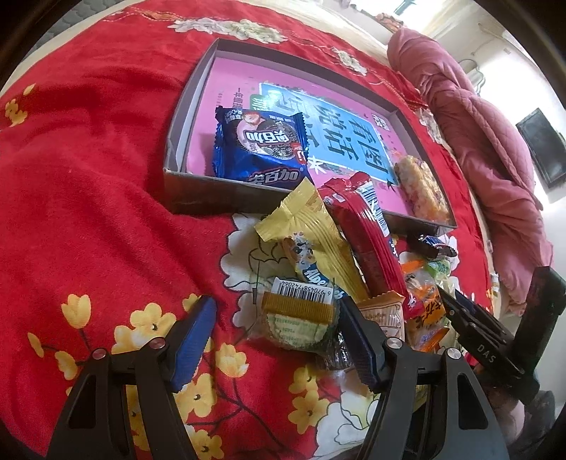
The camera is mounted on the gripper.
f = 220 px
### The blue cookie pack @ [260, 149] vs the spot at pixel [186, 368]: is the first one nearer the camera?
no

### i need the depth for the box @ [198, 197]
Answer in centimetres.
roughly 11 cm

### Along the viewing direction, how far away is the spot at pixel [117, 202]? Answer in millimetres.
roughly 91 mm

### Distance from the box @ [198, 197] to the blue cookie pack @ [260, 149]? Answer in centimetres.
roughly 5 cm

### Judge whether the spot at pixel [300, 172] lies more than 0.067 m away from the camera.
yes

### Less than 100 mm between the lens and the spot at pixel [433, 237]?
no

